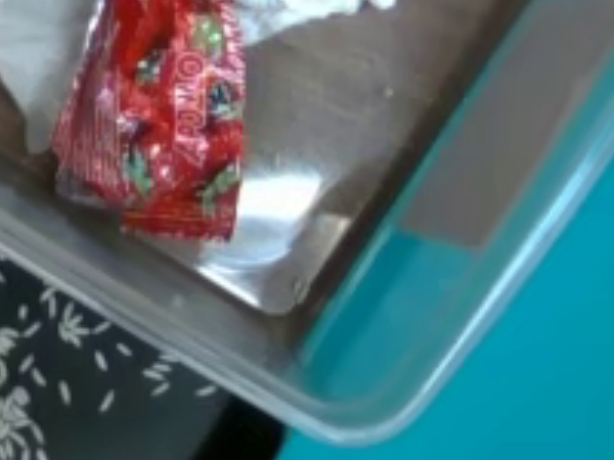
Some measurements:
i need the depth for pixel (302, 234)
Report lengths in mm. Close to 326 mm.
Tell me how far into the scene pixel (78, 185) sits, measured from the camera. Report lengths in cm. That's 27.6 cm.
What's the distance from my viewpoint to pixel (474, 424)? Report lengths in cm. About 34.2 cm.
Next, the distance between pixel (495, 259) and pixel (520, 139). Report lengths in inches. 1.5 in or so.
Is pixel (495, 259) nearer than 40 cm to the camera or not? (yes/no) yes
